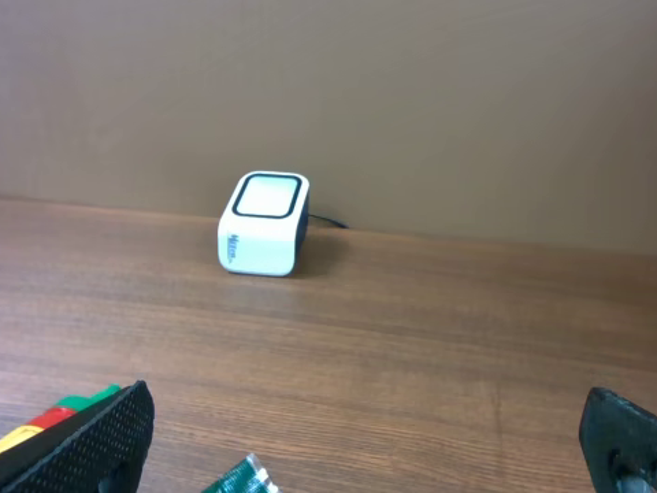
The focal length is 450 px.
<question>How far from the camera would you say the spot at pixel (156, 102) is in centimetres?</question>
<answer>62.2 centimetres</answer>
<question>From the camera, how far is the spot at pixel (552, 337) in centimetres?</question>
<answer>41.2 centimetres</answer>
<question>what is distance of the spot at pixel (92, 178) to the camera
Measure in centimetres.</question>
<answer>69.7 centimetres</answer>
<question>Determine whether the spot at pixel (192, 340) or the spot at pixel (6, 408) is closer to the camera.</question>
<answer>the spot at pixel (6, 408)</answer>
